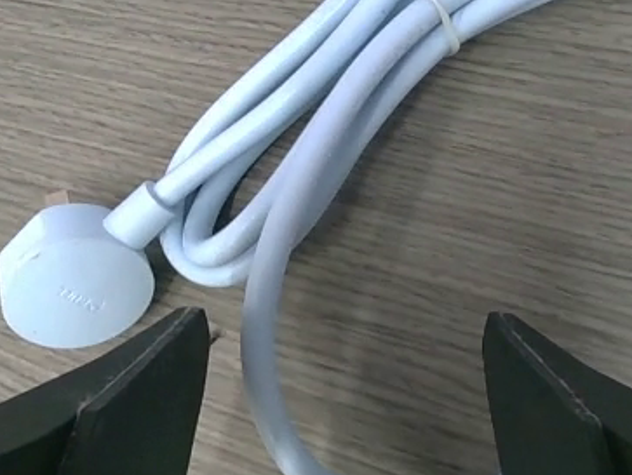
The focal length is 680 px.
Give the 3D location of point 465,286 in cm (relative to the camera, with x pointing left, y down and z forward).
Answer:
(-3.6, 1.2, 16.2)

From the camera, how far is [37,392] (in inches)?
3.86

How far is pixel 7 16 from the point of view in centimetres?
21.6

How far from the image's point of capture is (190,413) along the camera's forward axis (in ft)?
0.450

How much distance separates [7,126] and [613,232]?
0.570ft

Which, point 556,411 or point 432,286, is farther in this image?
point 432,286

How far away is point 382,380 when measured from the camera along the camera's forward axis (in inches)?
6.50

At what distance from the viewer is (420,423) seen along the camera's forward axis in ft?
0.528

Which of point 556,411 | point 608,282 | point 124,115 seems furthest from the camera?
point 124,115

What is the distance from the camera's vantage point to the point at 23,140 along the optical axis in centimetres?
20.7

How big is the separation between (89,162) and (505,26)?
0.120 meters

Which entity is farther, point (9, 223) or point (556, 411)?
point (9, 223)

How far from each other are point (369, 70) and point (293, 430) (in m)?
0.081

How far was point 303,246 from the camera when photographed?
0.176 metres

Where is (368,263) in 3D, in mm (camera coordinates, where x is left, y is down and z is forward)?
(-13, 7, 170)

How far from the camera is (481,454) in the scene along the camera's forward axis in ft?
0.511

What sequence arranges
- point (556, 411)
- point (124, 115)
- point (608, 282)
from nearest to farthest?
1. point (556, 411)
2. point (608, 282)
3. point (124, 115)

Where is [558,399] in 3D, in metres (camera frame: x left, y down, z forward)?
(-0.034, 0.022, 0.092)

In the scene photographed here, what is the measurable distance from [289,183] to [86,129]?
0.264ft

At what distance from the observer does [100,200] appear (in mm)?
196
